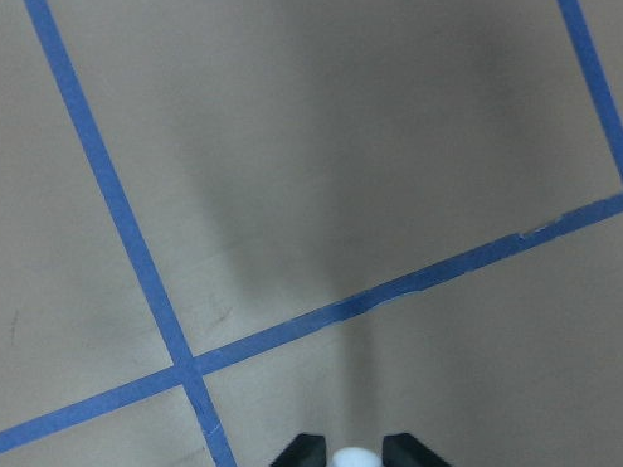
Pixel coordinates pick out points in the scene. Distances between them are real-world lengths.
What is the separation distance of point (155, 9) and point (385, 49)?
11.2 cm

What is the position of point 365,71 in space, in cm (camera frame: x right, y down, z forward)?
(2.6, -7.8, 28.5)

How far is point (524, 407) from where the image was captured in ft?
0.95

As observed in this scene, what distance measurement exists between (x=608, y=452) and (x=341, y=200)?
7.31 inches

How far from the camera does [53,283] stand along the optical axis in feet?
0.92

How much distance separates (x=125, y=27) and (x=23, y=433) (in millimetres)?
203

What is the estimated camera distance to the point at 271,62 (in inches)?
11.13

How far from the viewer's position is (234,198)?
0.28 m

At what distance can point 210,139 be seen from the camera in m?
0.28

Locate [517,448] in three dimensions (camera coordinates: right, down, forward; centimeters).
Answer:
(10.4, 10.8, 29.1)

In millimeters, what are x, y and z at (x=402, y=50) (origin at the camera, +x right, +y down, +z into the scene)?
(44, -88, 285)

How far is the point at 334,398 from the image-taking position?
0.29 metres

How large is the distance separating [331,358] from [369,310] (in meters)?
0.03

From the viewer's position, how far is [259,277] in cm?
28.4

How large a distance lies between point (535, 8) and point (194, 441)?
0.27m

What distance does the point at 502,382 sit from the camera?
29.0 centimetres

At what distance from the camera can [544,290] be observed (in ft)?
0.95

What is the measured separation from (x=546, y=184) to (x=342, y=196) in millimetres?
101
